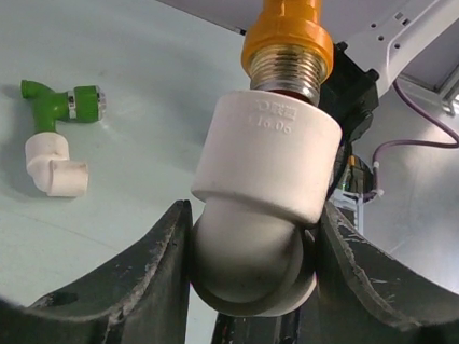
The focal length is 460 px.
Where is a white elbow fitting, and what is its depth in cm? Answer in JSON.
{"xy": [59, 175], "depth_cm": 40.8}
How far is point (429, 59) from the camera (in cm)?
80.6
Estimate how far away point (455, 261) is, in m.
0.561
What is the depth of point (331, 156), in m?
0.129
